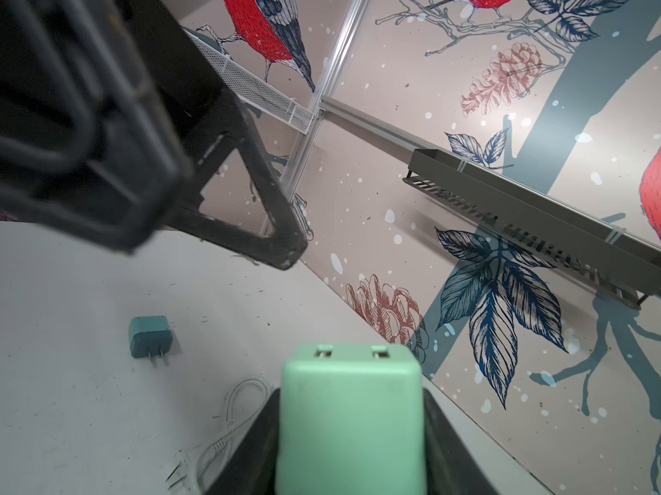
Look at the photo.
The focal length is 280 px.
The z-distance from the camera to the surface at x=265, y=390 is 405 millimeters.
The z-distance from the camera to the plug near x=349, y=420 is 75 millimeters.
The z-distance from the camera to the surface at x=592, y=462 is 468 millimeters.
The z-distance from the camera to the surface at x=268, y=19 is 646 millimeters.
The z-distance from the camera to the surface at x=271, y=405 is 86 millimeters.
The z-distance from the camera to the surface at x=241, y=83 is 634 millimeters.
